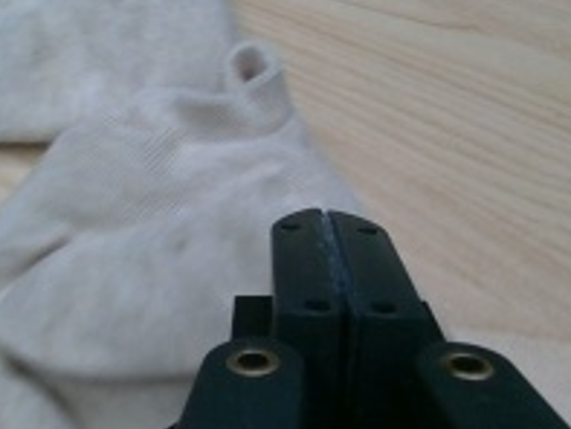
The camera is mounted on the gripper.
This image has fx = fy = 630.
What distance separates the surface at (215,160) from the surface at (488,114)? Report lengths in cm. Approximately 9.3 cm
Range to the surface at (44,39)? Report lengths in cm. Approximately 16.5 cm
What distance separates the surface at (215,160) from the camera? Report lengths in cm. Approximately 13.8 cm
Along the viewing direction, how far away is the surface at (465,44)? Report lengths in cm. Approximately 20.8 cm
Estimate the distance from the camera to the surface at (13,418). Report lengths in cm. Approximately 10.6 cm
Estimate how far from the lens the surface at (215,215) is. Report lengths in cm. Approximately 12.7 cm
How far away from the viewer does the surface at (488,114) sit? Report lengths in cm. Approximately 19.0 cm
